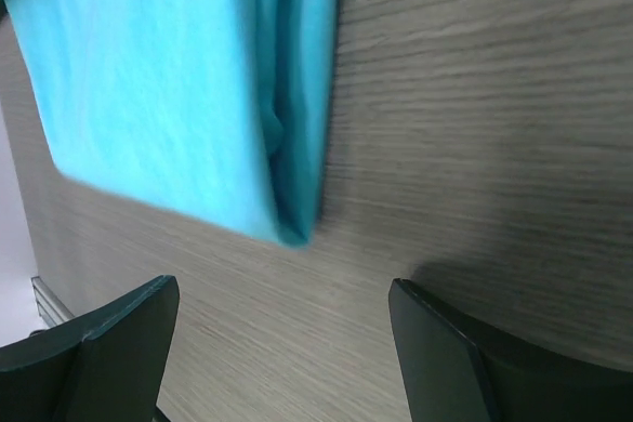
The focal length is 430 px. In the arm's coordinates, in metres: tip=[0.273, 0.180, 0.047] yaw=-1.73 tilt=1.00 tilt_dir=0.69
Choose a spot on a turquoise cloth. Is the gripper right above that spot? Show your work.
Turquoise cloth: at (203, 60)
Spot straight below the gripper: (345, 268)
Offset right in the picture ≈ -0.044 m
Offset up in the picture ≈ 0.079 m
Picture right, in the arm's axes = (cos(yaw), sin(yaw)) = (cos(-1.73), sin(-1.73)) = (-0.159, -0.987)
Picture up, in the arm's axes = (-sin(yaw), cos(yaw)) = (0.987, -0.159)
Move = offset right · picture right + offset up · picture up = -0.044 · (-0.159, -0.987) + 0.079 · (0.987, -0.159) = (0.085, 0.031) m
New position = tip + move = (0.273, 0.180) + (0.085, 0.031) = (0.358, 0.211) m
Length of the move = √(0.085² + 0.031²) = 0.090 m
Lined up (within 0.02 m)? 0.090 ≥ 0.02, so no
